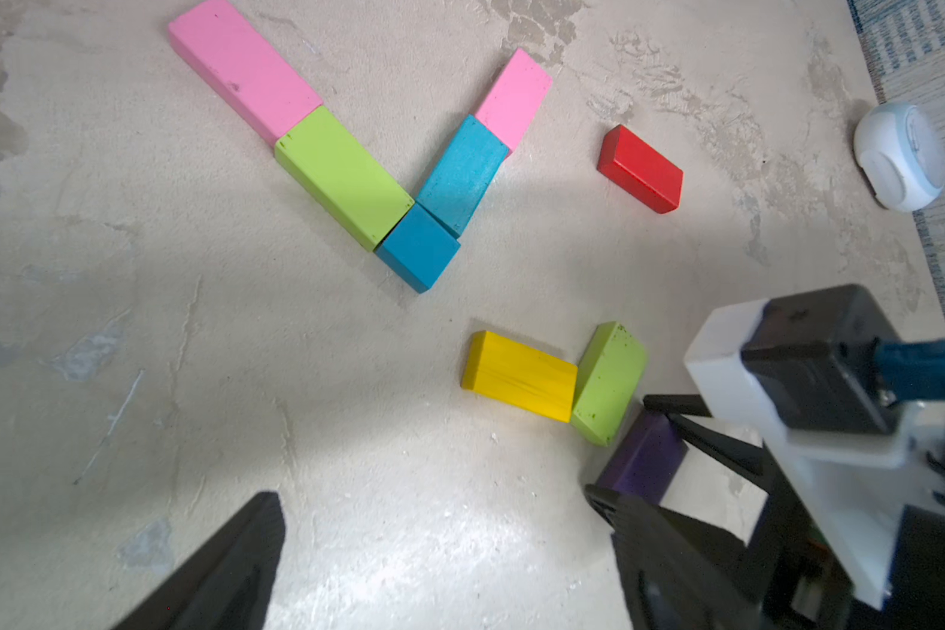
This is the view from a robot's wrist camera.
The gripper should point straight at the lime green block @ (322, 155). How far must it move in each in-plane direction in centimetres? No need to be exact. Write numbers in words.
left by six centimetres, then up by six centimetres
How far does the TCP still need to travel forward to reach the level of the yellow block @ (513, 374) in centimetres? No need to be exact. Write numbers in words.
ten centimetres
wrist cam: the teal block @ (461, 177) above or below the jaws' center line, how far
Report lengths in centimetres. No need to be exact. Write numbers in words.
up by four centimetres
